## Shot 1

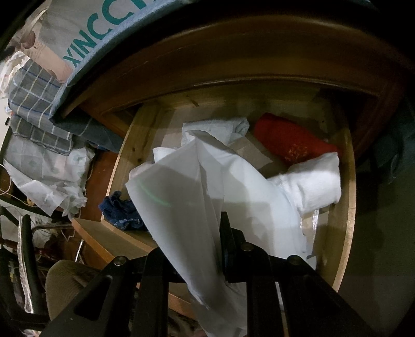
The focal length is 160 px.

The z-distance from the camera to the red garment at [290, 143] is 190 millimeters.
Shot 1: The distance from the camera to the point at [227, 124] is 227 millimeters.
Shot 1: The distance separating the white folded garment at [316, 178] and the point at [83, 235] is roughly 298 millimeters.
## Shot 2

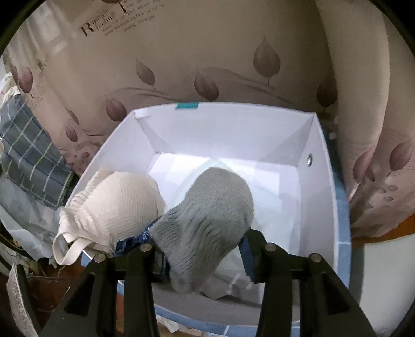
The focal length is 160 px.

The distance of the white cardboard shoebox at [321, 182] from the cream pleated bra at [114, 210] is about 230 millimeters.
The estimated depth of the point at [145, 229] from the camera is 184 millimeters.
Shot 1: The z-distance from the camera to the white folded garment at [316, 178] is 147 millimeters.
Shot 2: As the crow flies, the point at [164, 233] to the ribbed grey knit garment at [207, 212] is 30 millimeters.
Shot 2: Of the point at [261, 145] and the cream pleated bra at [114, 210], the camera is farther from the point at [261, 145].
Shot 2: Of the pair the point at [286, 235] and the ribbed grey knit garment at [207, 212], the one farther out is the point at [286, 235].
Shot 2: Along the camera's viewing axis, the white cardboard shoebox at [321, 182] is 134 millimeters out.
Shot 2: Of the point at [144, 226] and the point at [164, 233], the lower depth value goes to the point at [164, 233].
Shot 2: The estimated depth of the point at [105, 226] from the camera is 145 millimeters.
